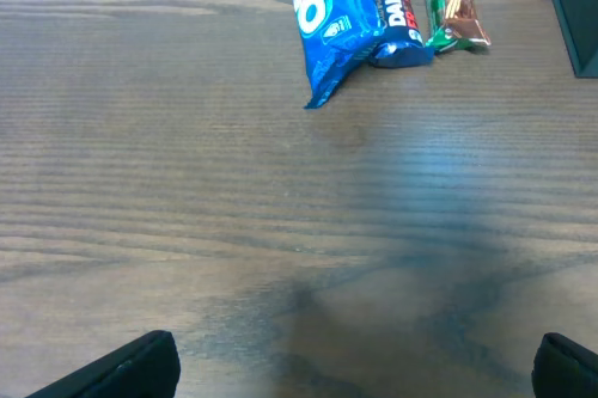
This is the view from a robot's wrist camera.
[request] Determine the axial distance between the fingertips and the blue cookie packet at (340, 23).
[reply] 14.9 cm
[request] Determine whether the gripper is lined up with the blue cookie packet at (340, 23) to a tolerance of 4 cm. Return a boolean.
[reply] false
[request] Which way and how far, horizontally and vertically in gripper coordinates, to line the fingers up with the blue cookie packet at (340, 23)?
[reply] 0.6 cm to the left, 7.4 cm up
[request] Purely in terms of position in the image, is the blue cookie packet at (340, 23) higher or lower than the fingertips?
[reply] higher
